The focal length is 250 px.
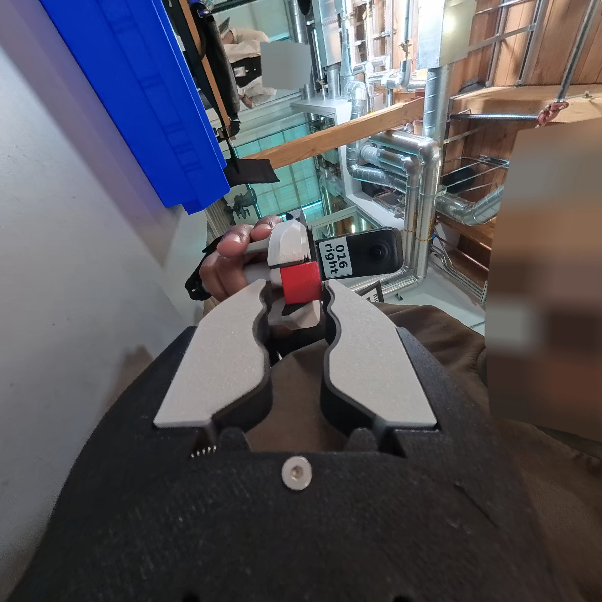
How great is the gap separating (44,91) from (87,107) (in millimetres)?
65

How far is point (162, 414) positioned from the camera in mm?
64

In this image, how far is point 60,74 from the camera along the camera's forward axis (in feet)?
0.780

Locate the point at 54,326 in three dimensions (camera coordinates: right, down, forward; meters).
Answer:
(-0.138, 0.014, 0.141)

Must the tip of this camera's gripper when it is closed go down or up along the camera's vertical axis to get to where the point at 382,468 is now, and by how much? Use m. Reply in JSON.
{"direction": "down", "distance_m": 0.043}

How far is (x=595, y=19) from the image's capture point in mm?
1712

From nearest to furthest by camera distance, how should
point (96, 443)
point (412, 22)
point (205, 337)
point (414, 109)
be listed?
point (96, 443), point (205, 337), point (412, 22), point (414, 109)

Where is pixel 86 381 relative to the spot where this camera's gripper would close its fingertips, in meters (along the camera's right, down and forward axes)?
(-0.124, 0.057, 0.003)

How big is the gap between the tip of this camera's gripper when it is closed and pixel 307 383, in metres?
0.232

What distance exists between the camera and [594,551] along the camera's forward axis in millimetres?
179

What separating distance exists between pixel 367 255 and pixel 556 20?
328.5 centimetres

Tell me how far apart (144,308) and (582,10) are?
131.76 inches

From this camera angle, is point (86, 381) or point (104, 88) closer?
point (86, 381)

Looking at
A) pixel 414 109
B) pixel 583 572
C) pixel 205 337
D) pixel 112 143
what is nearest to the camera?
pixel 205 337

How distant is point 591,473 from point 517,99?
2.918 metres

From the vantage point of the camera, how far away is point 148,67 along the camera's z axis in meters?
0.285

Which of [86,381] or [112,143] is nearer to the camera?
[86,381]

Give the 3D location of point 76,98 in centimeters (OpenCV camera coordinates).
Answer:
(-22.2, -20.1, 25.0)

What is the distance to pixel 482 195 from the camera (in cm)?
293.5

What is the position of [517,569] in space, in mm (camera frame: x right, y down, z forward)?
(33, 41, 39)

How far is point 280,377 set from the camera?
0.353m

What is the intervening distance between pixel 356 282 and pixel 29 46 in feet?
11.911

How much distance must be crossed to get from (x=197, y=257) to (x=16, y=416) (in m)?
0.369

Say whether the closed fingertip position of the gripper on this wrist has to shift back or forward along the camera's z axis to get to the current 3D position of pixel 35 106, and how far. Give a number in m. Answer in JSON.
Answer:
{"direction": "forward", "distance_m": 0.045}

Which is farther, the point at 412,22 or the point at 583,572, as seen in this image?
the point at 412,22

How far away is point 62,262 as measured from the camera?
16.1 centimetres

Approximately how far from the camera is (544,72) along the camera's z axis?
210.7 centimetres
